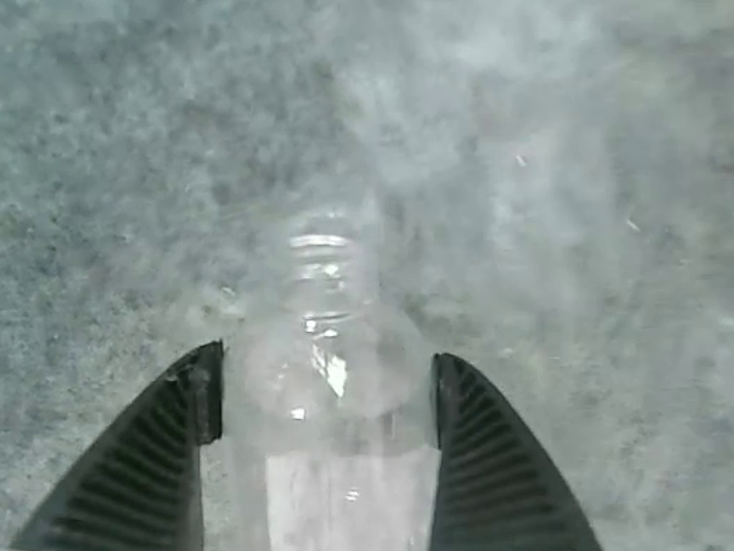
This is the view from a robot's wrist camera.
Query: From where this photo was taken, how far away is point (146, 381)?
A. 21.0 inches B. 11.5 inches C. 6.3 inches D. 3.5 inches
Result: C
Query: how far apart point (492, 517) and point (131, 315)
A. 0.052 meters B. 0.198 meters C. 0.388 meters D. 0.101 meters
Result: D
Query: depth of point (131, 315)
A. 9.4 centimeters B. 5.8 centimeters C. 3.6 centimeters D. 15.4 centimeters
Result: D
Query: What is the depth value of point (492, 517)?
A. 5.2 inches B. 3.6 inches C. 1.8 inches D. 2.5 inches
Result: B
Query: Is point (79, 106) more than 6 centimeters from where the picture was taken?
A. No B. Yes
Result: B
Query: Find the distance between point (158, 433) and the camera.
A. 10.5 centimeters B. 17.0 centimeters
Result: A
